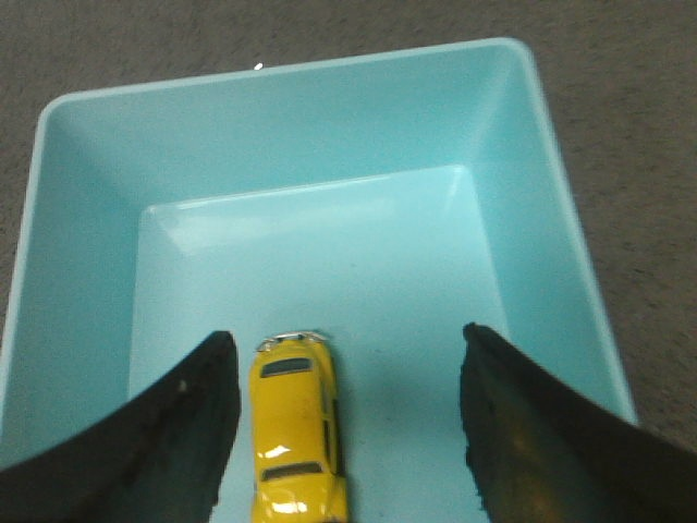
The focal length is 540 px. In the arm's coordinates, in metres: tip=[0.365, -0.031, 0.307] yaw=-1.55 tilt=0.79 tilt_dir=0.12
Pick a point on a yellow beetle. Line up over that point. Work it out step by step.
Yellow beetle: pixel (298, 482)
Spot straight below the gripper: (371, 447)
Error right in the image ≈ -0.031 m
Error up in the image ≈ -0.017 m
Image right, in the arm's axes = (cos(yaw), sin(yaw)) = (cos(-1.55), sin(-1.55)) = (0.021, -1.000)
Image up, in the arm's axes = (-sin(yaw), cos(yaw)) = (1.000, 0.021)
Move = error right · image right + error up · image up = -0.031 · (0.021, -1.000) + (-0.017) · (1.000, 0.021) = (-0.018, 0.031) m
Goal = tip + move = (0.365, -0.031) + (-0.018, 0.031) = (0.347, 0.000) m
Distance to move = √((-0.018)² + 0.031²) = 0.036 m
Lined up before the move (within 0.02 m)? 0.036 ≥ 0.02, so no
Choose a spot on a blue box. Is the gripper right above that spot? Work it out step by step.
Blue box: pixel (376, 202)
Spot straight below the gripper: (371, 447)
Error right in the image ≈ 0.003 m
Error up in the image ≈ 0.145 m
Image right, in the arm's axes = (cos(yaw), sin(yaw)) = (cos(-1.55), sin(-1.55)) = (0.021, -1.000)
Image up, in the arm's axes = (-sin(yaw), cos(yaw)) = (1.000, 0.021)
Move = error right · image right + error up · image up = 0.003 · (0.021, -1.000) + 0.145 · (1.000, 0.021) = (0.145, 0.000) m
Goal = tip + move = (0.365, -0.031) + (0.145, 0.000) = (0.510, -0.031) m
Distance to move = √(0.145² + 0.000²) = 0.145 m
Lined up (within 0.02 m)? 0.145 ≥ 0.02, so no
